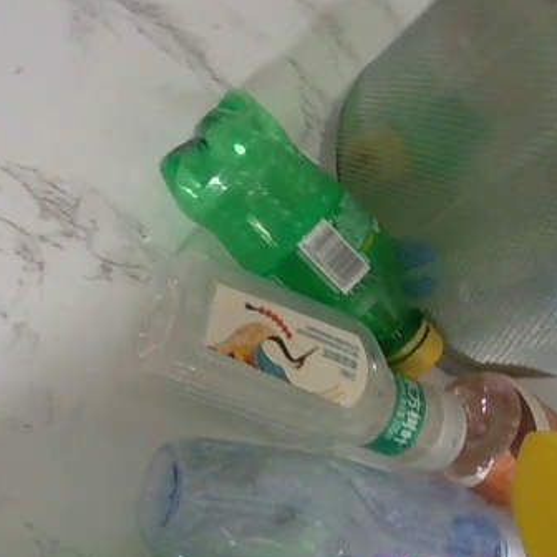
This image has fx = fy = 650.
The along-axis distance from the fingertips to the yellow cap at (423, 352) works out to 0.184 metres.
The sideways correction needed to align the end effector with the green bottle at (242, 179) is 0.007 metres to the right.
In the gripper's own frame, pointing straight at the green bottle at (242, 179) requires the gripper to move down.
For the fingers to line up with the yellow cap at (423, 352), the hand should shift 0.096 metres to the right.
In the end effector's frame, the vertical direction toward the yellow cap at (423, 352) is down.
